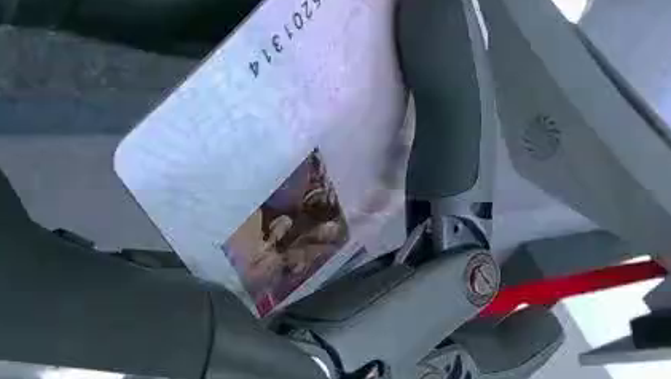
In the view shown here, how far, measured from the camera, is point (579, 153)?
125.5 centimetres

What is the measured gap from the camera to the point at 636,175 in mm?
1153

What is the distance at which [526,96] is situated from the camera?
1365 mm

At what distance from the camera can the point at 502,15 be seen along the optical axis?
140.5cm

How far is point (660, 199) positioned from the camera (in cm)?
111.7

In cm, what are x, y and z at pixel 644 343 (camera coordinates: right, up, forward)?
(49.6, -24.8, 106.7)

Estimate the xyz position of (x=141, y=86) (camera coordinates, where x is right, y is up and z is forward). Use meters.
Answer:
(-0.424, 0.231, 1.586)

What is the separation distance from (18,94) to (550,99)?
107.6 centimetres

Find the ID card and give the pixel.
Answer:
[297,123]

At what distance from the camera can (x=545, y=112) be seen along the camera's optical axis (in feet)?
4.34

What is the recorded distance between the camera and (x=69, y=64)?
1.47 m

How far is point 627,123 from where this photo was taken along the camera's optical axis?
130.5 centimetres
